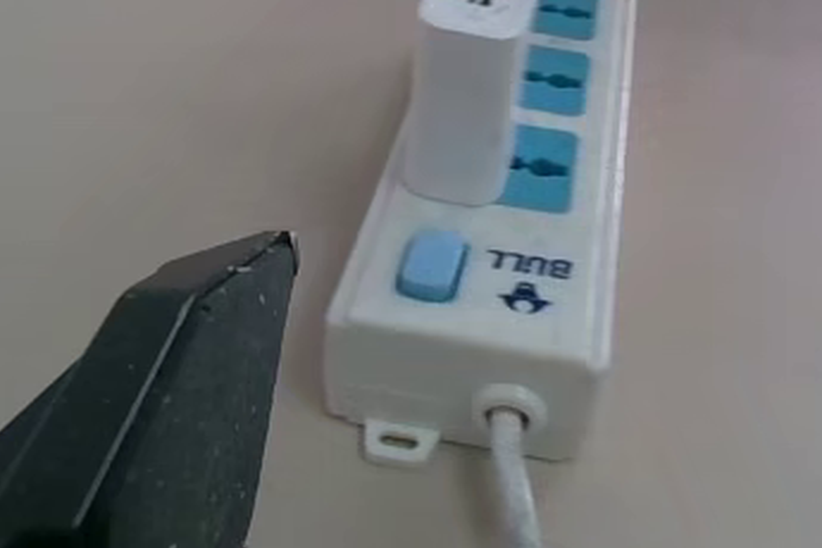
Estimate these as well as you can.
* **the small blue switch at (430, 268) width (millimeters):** 14
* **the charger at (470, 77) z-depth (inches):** 8
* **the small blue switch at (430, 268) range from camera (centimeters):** 20
